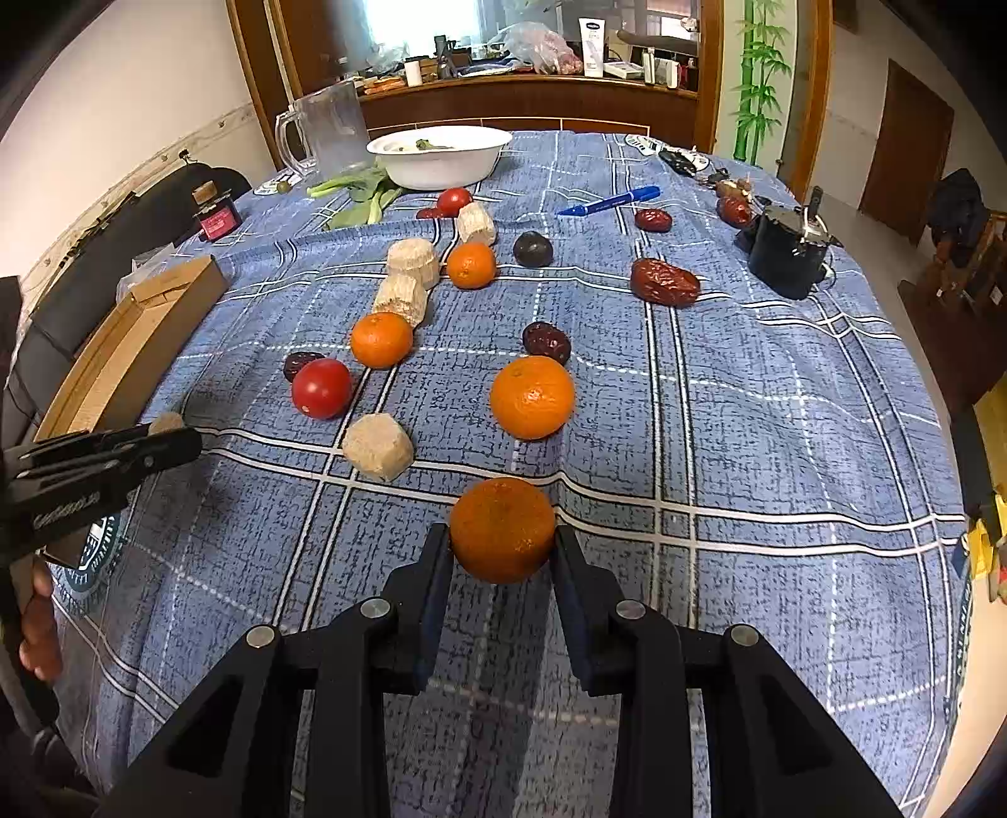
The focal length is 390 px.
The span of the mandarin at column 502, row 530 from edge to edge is 3.1 cm.
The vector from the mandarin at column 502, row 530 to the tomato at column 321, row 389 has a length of 11.7 cm.
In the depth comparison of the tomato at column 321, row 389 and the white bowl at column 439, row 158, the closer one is the tomato.
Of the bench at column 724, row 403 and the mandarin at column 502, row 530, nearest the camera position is the mandarin.
